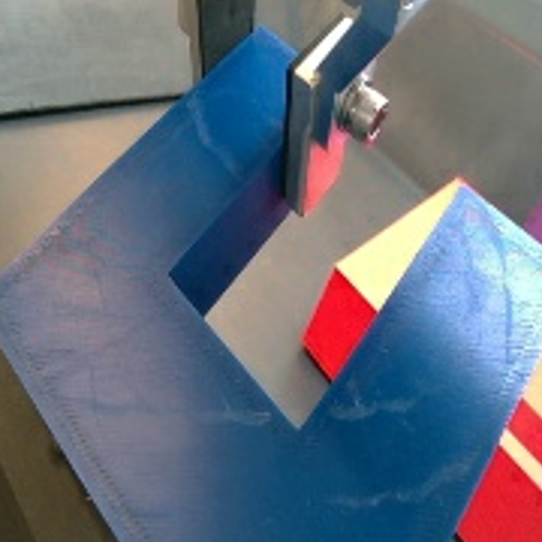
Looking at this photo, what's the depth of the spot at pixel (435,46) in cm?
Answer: Roughly 51.8 centimeters.
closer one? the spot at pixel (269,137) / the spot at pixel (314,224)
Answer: The spot at pixel (269,137), it seems.
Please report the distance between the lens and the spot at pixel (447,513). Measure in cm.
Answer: Close to 13.2 centimeters.
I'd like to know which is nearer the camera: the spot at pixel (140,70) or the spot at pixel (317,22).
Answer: The spot at pixel (140,70) is in front.
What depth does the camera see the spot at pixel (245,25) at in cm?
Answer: About 20.1 centimeters from the camera.
